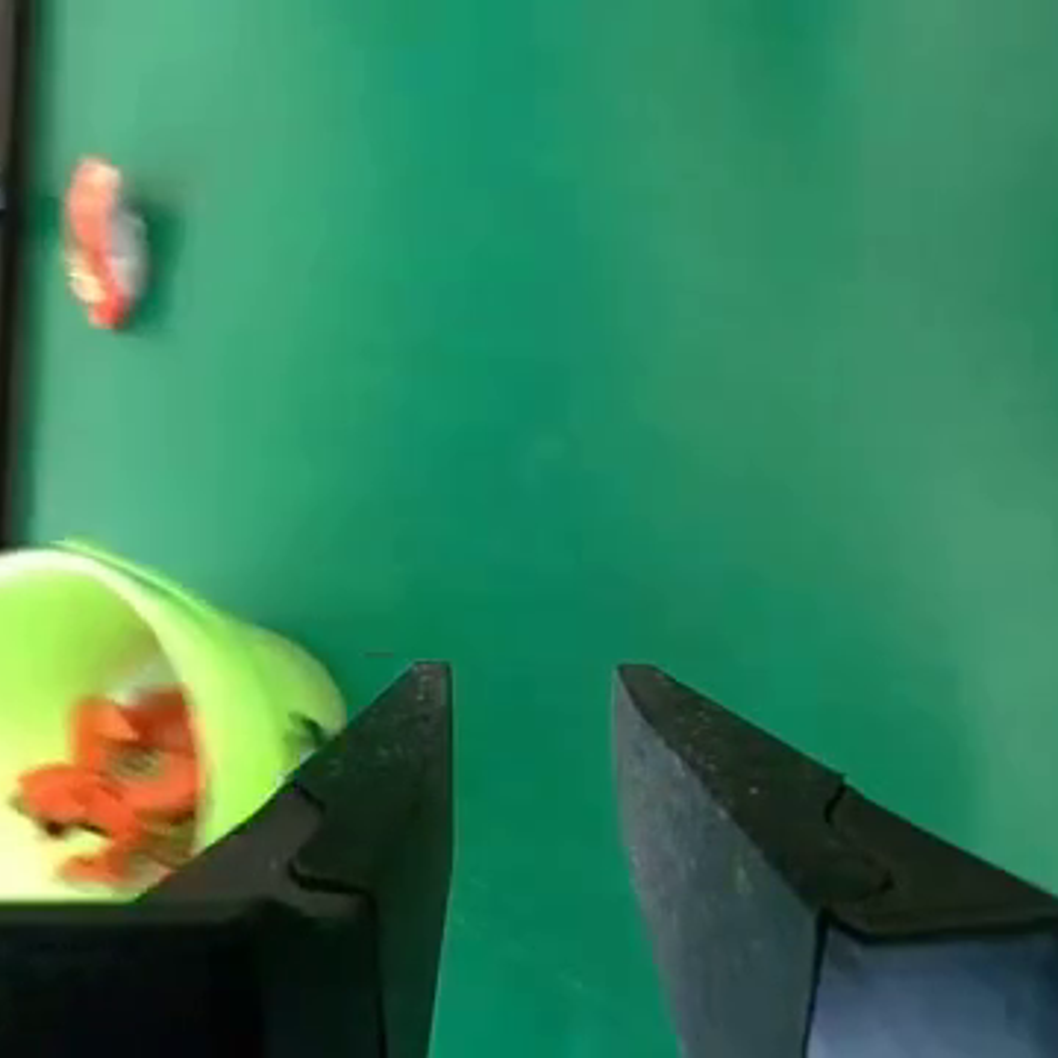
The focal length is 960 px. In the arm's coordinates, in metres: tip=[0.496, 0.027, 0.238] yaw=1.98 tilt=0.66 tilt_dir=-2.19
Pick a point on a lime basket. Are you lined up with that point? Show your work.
Lime basket: at (60, 768)
Going straight down, the gripper lands at: (742, 725)
Offset right in the image ≈ -0.242 m
Offset up in the image ≈ -0.014 m
Image right, in the arm's axes = (cos(yaw), sin(yaw)) = (cos(1.98), sin(1.98)) = (-0.398, 0.917)
Image up, in the arm's axes = (-sin(yaw), cos(yaw)) = (-0.917, -0.398)
Move = offset right × image right + offset up × image up = -0.242 × (-0.398, 0.917) + (-0.014) × (-0.917, -0.398) = (0.109, -0.216) m
New position = tip + move = (0.496, 0.027) + (0.109, -0.216) = (0.605, -0.189) m
Distance to move = √(0.109² + (-0.216)²) = 0.242 m
Lined up (within 0.02 m)? 0.242 ≥ 0.02, so no
